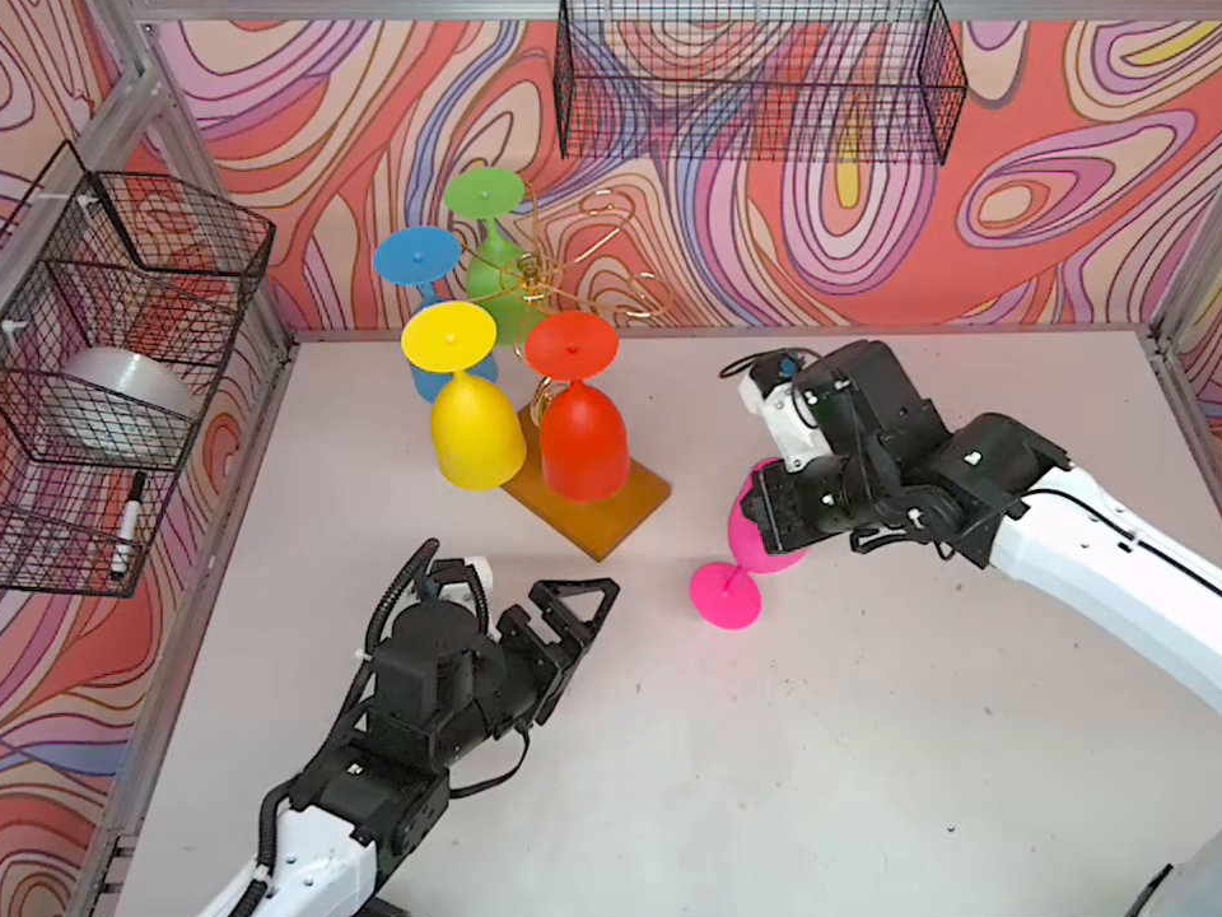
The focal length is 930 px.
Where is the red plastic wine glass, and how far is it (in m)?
(587, 451), 0.840 m
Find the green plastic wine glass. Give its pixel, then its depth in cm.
(497, 275), 84.1 cm
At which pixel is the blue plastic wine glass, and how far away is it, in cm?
(423, 257), 82.4 cm
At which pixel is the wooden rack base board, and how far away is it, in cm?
(601, 527), 102.6 cm
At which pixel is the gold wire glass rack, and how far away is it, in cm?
(556, 247), 118.3 cm
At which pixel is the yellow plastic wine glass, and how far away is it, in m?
(480, 443), 0.840 m
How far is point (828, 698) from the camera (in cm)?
91.8
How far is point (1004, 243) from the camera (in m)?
1.182
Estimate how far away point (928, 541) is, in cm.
56.4
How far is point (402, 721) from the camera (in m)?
0.616
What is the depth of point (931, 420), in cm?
60.5
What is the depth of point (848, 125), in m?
1.063
